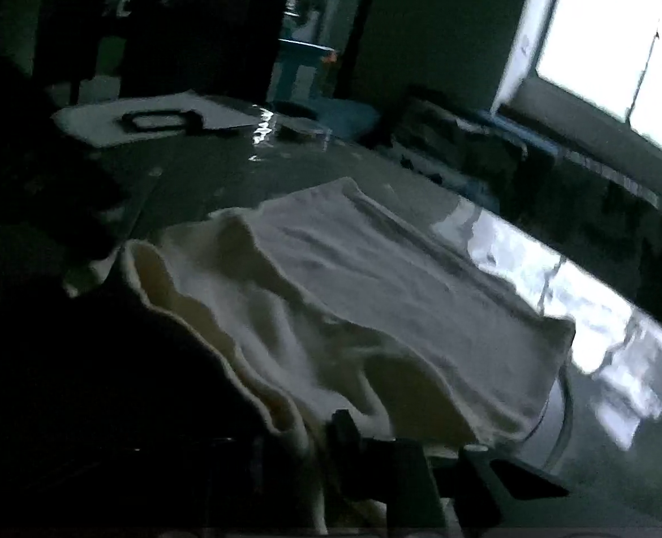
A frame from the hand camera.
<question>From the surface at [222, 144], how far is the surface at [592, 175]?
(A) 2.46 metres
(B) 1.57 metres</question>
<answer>B</answer>
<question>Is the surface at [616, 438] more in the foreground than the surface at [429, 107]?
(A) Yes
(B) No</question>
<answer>A</answer>
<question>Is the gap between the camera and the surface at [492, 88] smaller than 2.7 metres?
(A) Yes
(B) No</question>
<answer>A</answer>
